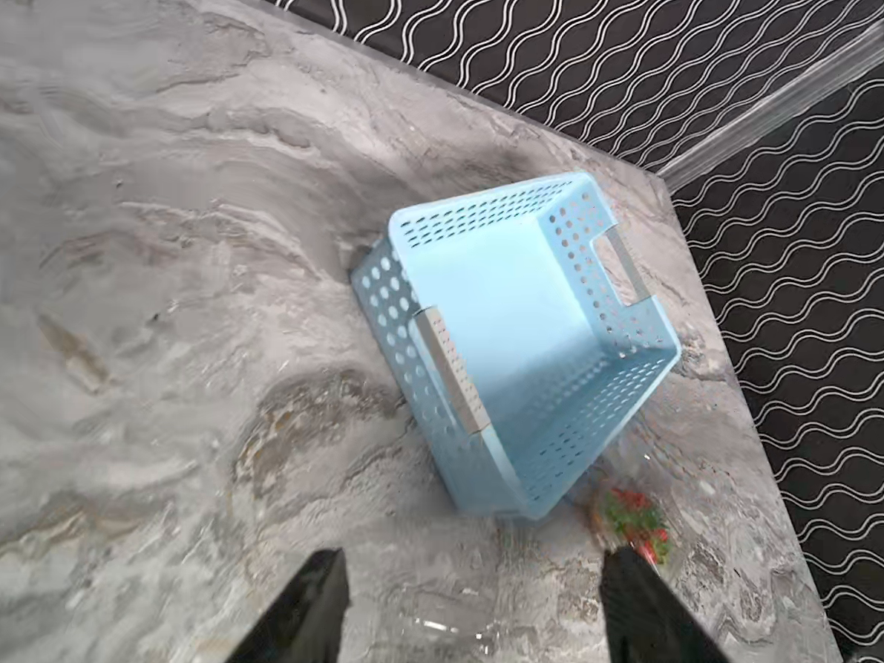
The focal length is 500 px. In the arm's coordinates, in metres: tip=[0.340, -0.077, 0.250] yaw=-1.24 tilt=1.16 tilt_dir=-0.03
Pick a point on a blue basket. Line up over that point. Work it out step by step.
Blue basket: at (527, 362)
Spot straight below the gripper: (183, 616)
Offset right in the picture ≈ 0.246 m
Offset up in the picture ≈ 0.203 m
Picture right, in the arm's axes = (cos(yaw), sin(yaw)) = (cos(-1.24), sin(-1.24)) = (0.325, -0.946)
Picture up, in the arm's axes = (-sin(yaw), cos(yaw)) = (0.946, 0.325)
Move = offset right × picture right + offset up × picture up = 0.246 × (0.325, -0.946) + 0.203 × (0.946, 0.325) = (0.272, -0.167) m
Goal = tip + move = (0.340, -0.077) + (0.272, -0.167) = (0.612, -0.244) m
Distance to move = √(0.272² + (-0.167)²) = 0.319 m
Already lined up (within 0.02 m)? 0.319 ≥ 0.02, so no
